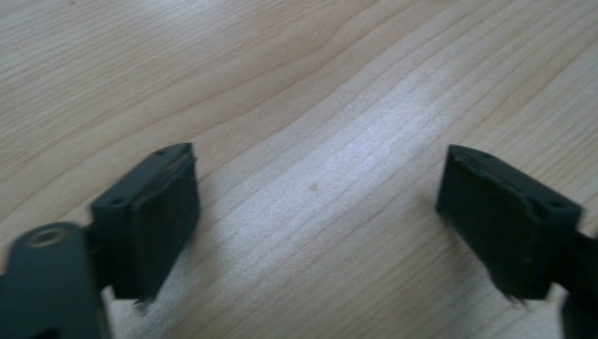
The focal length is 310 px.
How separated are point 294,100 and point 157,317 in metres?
0.086

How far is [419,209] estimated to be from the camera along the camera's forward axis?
0.338 feet

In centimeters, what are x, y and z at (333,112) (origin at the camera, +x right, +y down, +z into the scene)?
(1.3, -2.2, 11.7)

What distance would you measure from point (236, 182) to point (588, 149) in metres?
0.131

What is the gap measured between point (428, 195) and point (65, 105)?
0.139 metres

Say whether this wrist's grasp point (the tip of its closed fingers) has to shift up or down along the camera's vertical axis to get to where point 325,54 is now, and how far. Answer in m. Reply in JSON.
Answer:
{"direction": "up", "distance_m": 0.050}

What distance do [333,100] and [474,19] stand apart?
81 millimetres

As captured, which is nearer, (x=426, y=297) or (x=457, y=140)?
(x=426, y=297)

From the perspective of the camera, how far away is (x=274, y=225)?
3.95 inches

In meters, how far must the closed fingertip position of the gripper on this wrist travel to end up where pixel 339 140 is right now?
0.014

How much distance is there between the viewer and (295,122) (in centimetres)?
11.6

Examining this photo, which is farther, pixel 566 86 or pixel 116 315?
pixel 566 86

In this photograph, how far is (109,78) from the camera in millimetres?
122

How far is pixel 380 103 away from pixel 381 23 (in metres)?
0.043

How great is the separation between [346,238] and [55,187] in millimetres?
100

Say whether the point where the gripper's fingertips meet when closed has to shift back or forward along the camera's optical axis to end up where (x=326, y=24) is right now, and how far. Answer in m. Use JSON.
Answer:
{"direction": "forward", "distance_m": 0.023}

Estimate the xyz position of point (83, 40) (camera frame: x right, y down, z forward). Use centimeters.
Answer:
(-9.1, -5.5, 12.9)

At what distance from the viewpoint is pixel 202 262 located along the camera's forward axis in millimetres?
96

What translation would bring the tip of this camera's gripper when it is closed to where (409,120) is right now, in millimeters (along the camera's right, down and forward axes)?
(32, -21, 5)

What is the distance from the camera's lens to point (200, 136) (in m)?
0.113

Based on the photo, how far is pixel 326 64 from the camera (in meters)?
0.126

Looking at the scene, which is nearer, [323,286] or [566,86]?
[323,286]

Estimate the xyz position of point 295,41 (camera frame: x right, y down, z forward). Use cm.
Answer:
(-0.2, -5.5, 13.1)

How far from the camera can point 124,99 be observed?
11.8 cm

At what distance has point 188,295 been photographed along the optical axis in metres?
0.092
